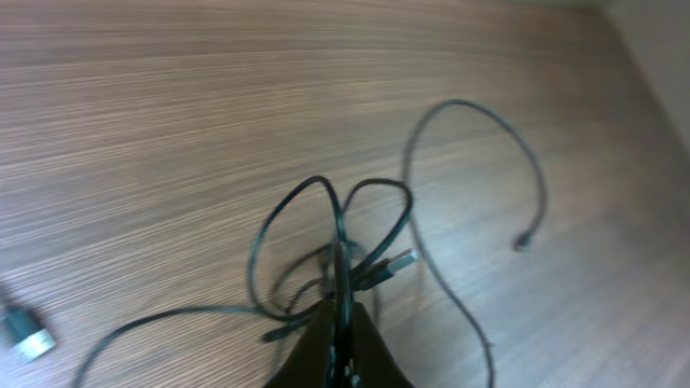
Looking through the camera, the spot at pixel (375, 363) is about 2.4in away.
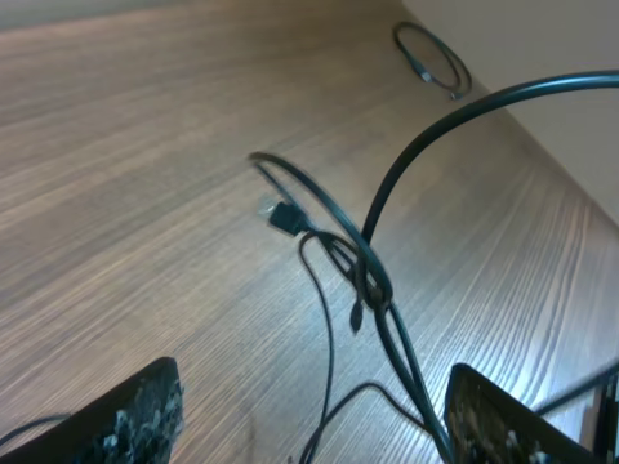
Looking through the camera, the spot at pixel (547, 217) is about 27.1in away.
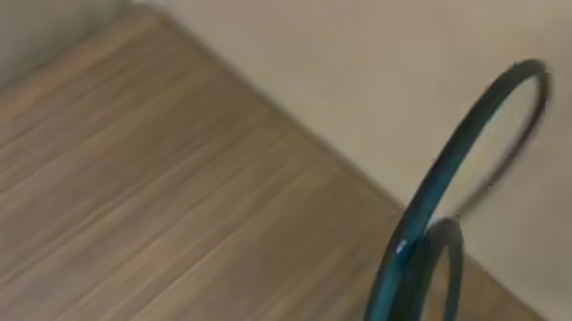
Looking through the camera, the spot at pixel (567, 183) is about 10.1in away.
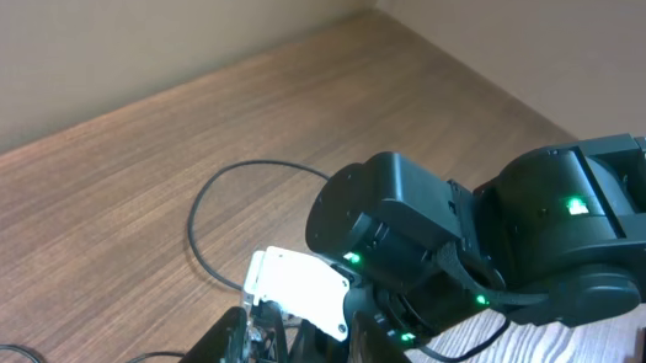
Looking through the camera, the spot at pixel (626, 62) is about 30.6in away.
